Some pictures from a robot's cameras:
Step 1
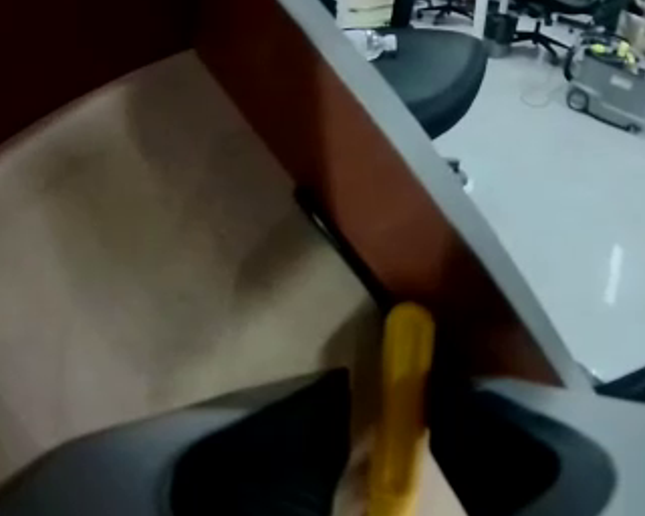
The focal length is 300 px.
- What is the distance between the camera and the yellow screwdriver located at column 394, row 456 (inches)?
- 3.9in from the camera.
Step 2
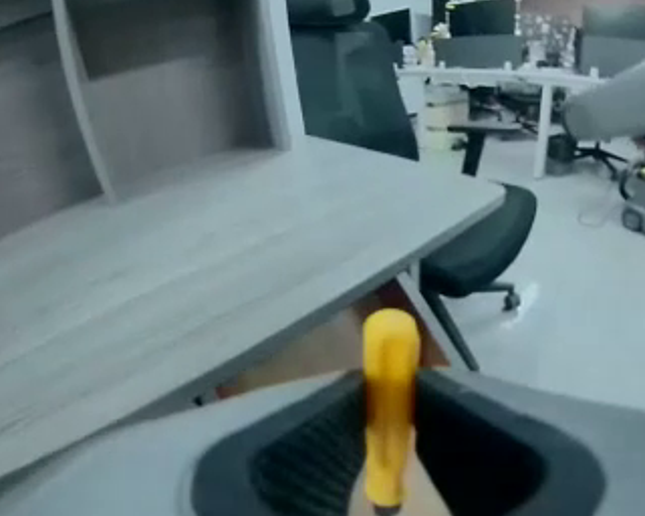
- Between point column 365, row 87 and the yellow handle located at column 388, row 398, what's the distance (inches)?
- roughly 37.1in
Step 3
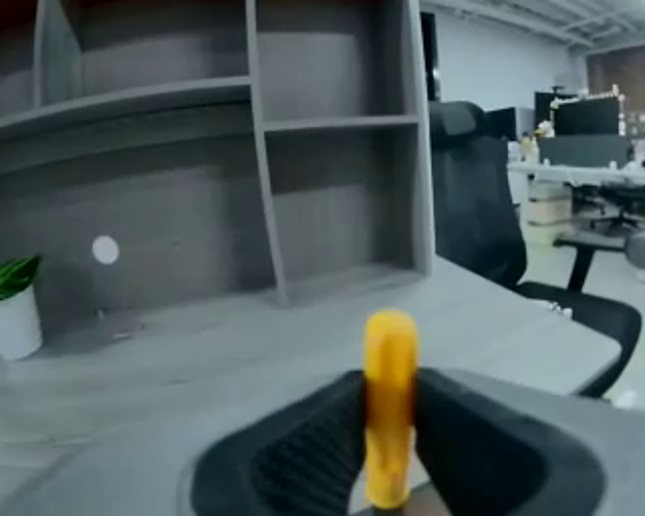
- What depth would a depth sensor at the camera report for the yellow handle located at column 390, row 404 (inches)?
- The camera is 4.2in from the yellow handle located at column 390, row 404.
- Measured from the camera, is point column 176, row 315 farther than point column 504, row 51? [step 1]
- nope
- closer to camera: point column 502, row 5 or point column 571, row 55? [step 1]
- Point column 571, row 55 is nearer.
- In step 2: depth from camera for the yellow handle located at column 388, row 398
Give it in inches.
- The depth is 4.2in.
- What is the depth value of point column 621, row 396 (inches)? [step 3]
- It's roughly 31.1in from the lens.
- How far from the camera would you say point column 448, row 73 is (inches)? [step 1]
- About 17.7in from the camera.
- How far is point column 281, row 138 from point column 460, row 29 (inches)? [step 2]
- It comes to 89.9in.
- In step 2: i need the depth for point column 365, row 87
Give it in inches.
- I'd estimate 33.3in.
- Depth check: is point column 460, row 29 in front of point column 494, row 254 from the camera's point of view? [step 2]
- nope
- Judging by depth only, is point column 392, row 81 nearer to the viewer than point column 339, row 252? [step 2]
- nope
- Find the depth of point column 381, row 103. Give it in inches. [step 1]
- Its depth is about 2.9in.
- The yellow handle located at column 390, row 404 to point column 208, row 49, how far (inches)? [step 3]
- It's about 22.6in.
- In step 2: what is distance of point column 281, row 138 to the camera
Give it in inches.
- Maybe 17.6in.
